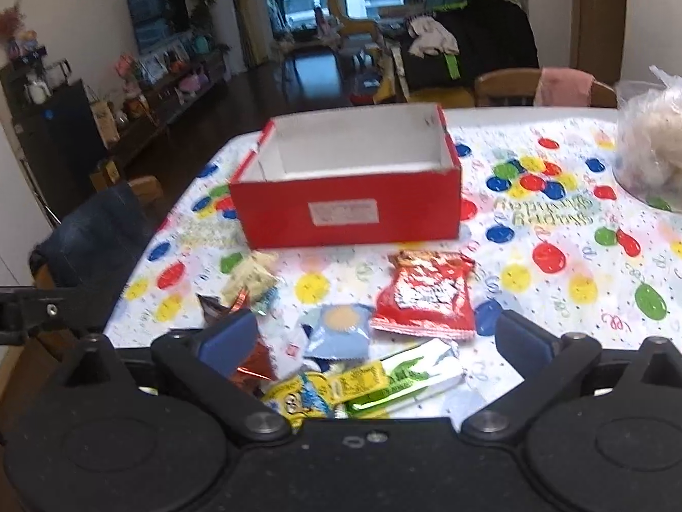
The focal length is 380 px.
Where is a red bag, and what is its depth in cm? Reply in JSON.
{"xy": [424, 301], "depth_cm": 37.5}
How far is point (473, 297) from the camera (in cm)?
40.2
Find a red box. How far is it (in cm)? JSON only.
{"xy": [313, 202], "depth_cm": 44.5}
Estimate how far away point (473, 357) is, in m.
0.343
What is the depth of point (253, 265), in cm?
39.8
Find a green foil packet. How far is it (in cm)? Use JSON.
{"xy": [424, 370], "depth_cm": 31.6}
